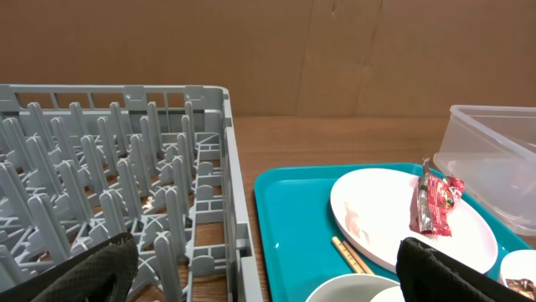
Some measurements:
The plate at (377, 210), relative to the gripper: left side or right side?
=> Right.
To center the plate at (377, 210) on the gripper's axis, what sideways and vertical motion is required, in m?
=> Right 0.143 m; down 0.155 m.
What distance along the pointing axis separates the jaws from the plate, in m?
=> About 0.217 m.
